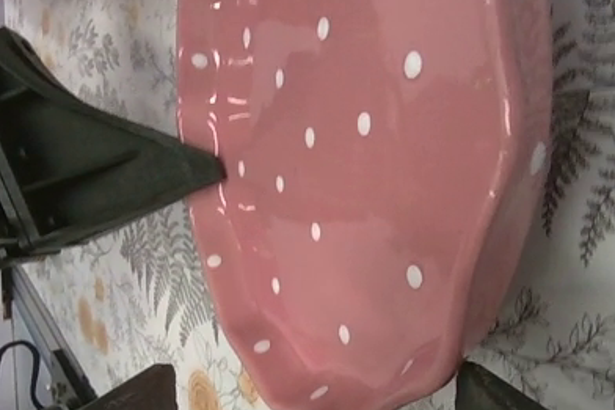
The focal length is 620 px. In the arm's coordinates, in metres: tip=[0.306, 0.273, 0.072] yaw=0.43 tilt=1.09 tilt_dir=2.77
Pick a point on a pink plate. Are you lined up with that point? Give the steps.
Pink plate: at (363, 55)
Spot straight below the gripper: (473, 342)
Error right in the image ≈ -0.030 m
Error up in the image ≈ 0.083 m
Image right, in the arm's axes = (cos(yaw), sin(yaw)) = (cos(0.43), sin(0.43)) = (0.909, 0.417)
Image up, in the arm's axes = (-sin(yaw), cos(yaw)) = (-0.417, 0.909)
Move = error right × image right + error up × image up = -0.030 × (0.909, 0.417) + 0.083 × (-0.417, 0.909) = (-0.062, 0.063) m
Goal = tip + move = (0.306, 0.273) + (-0.062, 0.063) = (0.244, 0.336) m
Length of the move = √((-0.062)² + 0.063²) = 0.088 m
Lined up (within 0.02 m)? 0.088 ≥ 0.02, so no
